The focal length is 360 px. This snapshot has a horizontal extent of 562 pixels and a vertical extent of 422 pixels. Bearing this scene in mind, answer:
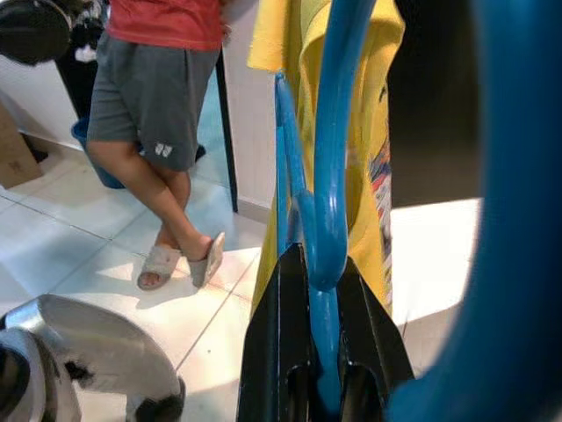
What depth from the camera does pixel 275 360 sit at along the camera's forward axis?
62 millimetres

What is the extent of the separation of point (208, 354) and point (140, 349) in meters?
0.524

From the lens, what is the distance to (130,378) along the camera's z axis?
47.9 centimetres

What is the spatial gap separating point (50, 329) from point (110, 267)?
0.909 m

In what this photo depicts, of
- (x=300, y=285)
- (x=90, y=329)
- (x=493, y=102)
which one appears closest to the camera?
(x=493, y=102)

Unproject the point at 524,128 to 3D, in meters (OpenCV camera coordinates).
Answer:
(0.035, -0.011, 0.051)

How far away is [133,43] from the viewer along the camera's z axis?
2.571 feet

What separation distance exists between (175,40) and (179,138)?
0.228 metres

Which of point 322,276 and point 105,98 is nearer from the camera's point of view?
point 322,276

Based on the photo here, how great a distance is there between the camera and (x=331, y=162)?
70mm

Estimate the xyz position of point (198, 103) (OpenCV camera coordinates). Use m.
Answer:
(-0.210, -0.261, 0.899)

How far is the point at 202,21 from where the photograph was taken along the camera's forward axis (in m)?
0.791

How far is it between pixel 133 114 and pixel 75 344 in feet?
2.067

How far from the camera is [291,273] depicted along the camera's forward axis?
79 mm

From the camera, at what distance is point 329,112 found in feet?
0.228

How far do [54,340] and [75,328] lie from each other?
28 millimetres

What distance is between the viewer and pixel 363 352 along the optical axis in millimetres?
64

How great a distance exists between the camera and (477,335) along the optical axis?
0.054 m

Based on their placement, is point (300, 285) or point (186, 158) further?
point (186, 158)

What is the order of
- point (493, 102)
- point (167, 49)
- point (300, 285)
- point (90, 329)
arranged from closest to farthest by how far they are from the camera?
point (493, 102)
point (300, 285)
point (90, 329)
point (167, 49)

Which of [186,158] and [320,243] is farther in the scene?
[186,158]

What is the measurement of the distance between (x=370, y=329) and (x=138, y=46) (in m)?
0.877

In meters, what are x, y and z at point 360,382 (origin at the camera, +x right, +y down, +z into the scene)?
(0.014, 0.031, 0.062)
